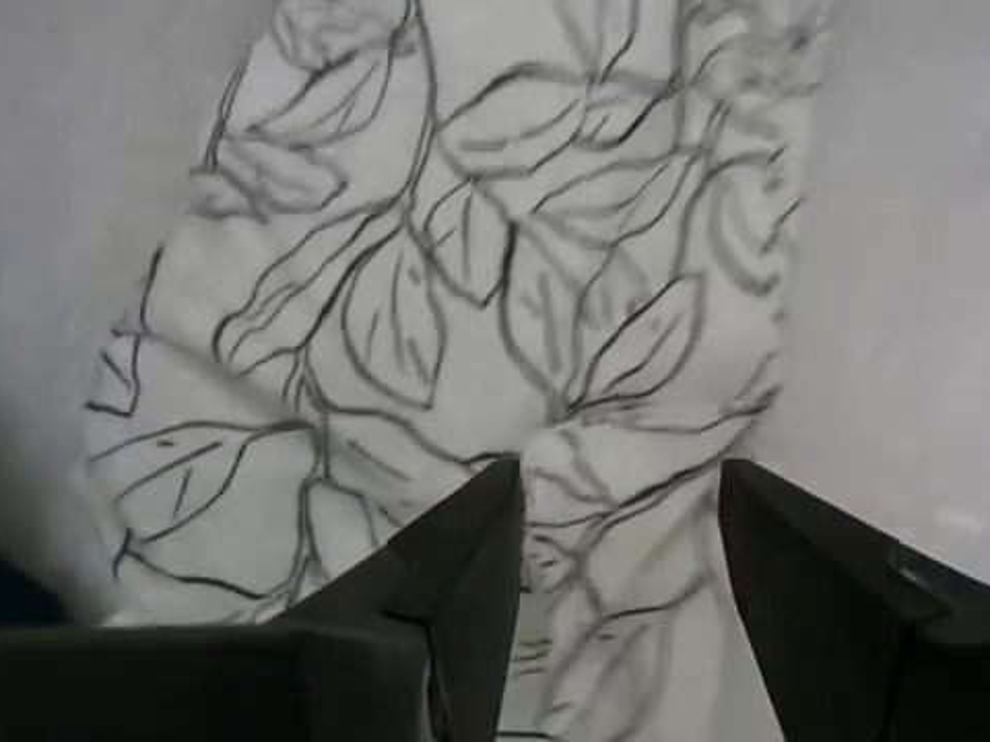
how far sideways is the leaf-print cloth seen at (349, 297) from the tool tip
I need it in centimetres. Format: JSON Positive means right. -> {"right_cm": -6.5}
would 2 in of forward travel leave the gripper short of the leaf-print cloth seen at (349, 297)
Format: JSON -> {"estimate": true}
